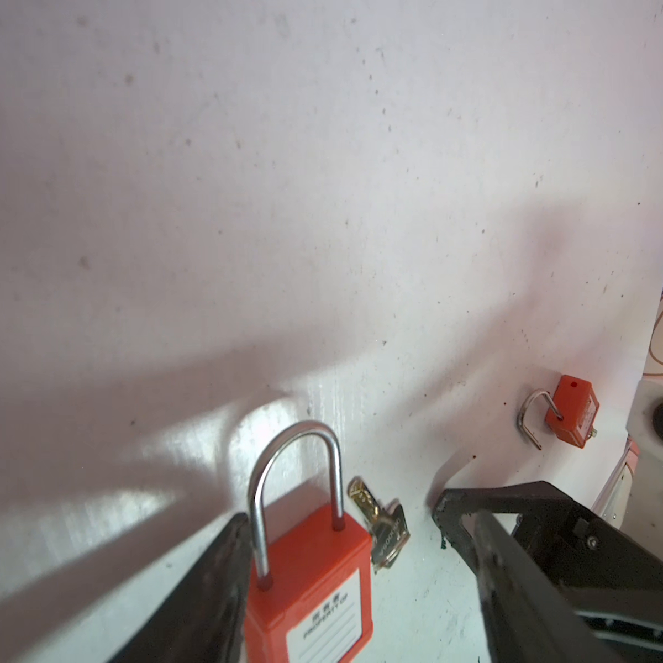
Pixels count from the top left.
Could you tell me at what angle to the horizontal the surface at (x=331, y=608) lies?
Roughly 2 deg
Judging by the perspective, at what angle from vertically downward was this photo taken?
Roughly 42 deg
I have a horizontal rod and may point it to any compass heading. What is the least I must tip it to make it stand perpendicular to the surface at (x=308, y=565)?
Roughly 2 deg
